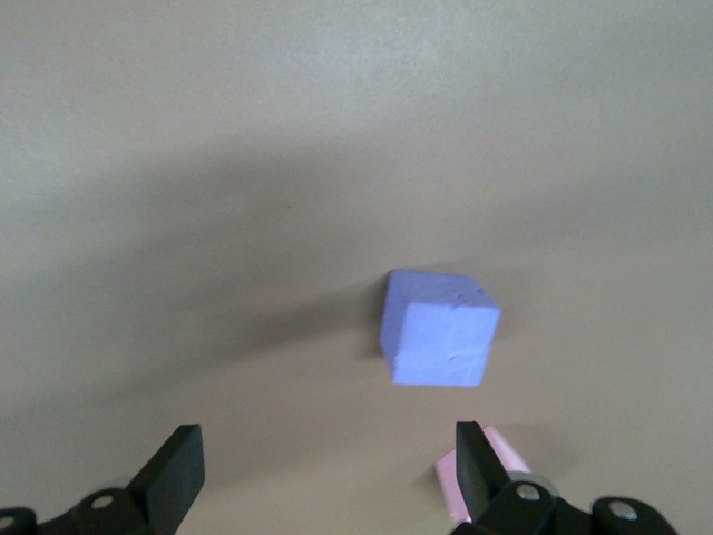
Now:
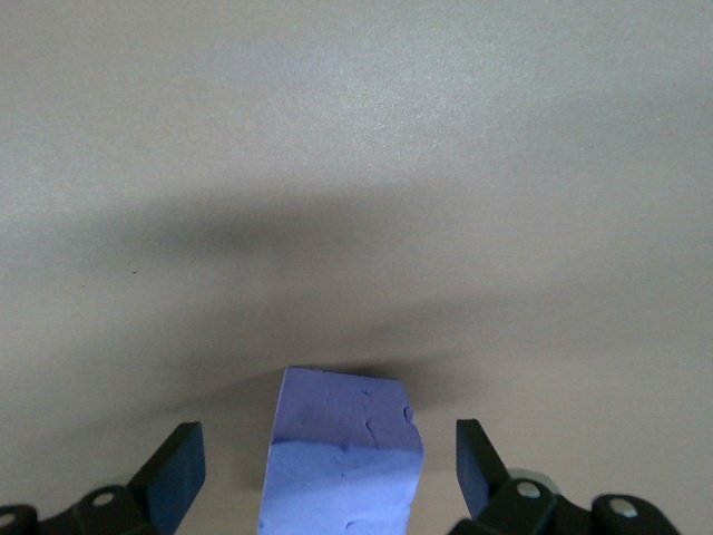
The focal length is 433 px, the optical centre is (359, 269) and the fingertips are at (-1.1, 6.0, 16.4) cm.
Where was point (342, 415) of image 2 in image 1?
[440, 294]
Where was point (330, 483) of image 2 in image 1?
[440, 331]
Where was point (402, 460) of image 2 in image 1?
[485, 315]
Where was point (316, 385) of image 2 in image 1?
[416, 279]
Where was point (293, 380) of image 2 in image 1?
[400, 276]
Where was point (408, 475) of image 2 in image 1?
[489, 325]
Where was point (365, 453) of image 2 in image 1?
[463, 311]
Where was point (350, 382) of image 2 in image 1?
[440, 277]
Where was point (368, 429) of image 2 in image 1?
[460, 299]
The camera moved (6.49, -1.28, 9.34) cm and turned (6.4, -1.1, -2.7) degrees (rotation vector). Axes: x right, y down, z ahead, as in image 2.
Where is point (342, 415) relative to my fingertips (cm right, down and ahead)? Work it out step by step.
In image 1: (440, 294)
Lens distortion: small
Without the rotation = (440, 294) rotated by (-6.4, 1.1, 2.7) degrees = (447, 347)
Disparity in x = 447 - 342 = 105 px
Pixels from centre = 447 - 359 = 88 px
Depth = (focal length * move right - pixels from centre * move ahead) / disparity = (433 * 6.49 - 88 * 9.34) / 105 = (2810.17 - 821.92) / 105 = 1988.25 / 105 = 18.9 cm
Right of the camera = (x - centre x) * depth / focal length = (342 - 359) * 18.9 / 433 = -0.7 cm
Down from the camera = (y - centre y) * depth / focal length = (415 - 269) * 18.9 / 433 = 6.4 cm
From the fingertips = (right, down, depth) - fingertips = (-0.7, 6.4, 18.9) - (-1.1, 6.0, 16.4) = (0.4, 0.4, 2.5) cm
Would closing now pinch that exact spot? no
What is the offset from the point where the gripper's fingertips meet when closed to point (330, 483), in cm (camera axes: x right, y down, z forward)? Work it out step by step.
In image 1: (440, 331)
Lens distortion: small
Without the rotation = (440, 331) rotated by (-6.4, 1.1, 2.7) degrees = (446, 386)
Disparity in x = 446 - 330 = 116 px
Pixels from centre = 446 - 359 = 87 px
Depth = (focal length * move right - pixels from centre * move ahead) / disparity = (433 * 6.49 - 87 * 9.34) / 116 = (2810.17 - 812.58) / 116 = 1997.59 / 116 = 17.2 cm
Right of the camera = (x - centre x) * depth / focal length = (330 - 359) * 17.2 / 433 = -1.2 cm
Down from the camera = (y - centre y) * depth / focal length = (483 - 269) * 17.2 / 433 = 8.5 cm
From the fingertips = (right, down, depth) - fingertips = (-1.2, 8.5, 17.2) - (-1.1, 6.0, 16.4) = (-0.1, 2.5, 0.8) cm
Would closing now pinch that exact spot? no
